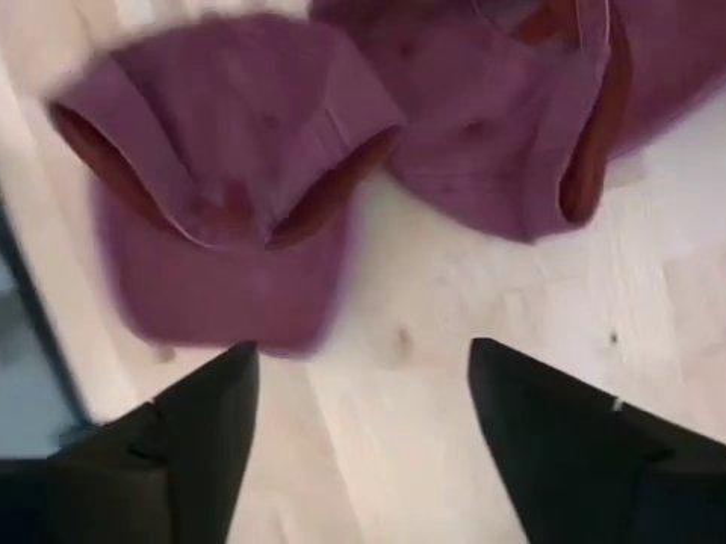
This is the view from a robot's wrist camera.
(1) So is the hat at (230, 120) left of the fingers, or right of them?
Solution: left
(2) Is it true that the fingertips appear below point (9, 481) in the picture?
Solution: no
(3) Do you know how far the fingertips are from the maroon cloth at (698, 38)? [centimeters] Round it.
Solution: 27 centimeters
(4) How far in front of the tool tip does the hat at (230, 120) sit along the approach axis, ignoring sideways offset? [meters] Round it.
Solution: 0.23 meters
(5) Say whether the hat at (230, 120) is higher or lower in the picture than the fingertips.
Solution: higher
